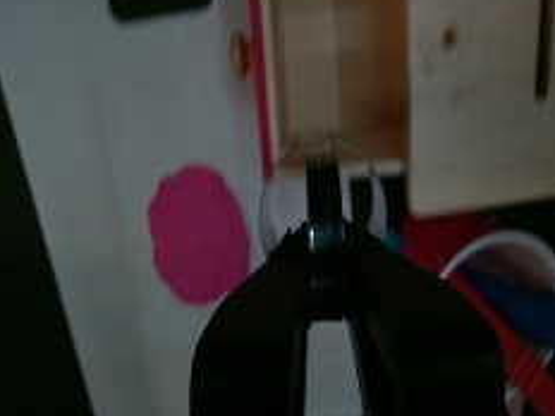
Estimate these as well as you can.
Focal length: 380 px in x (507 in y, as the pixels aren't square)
Is the pink dough at pixel (199, 228)'s width under 200 millimetres? True or false?
Answer: true
What is the depth value of the pink dough at pixel (199, 228)? Use a full sentence.
Answer: From the lens, the pink dough at pixel (199, 228) is about 334 millimetres away.
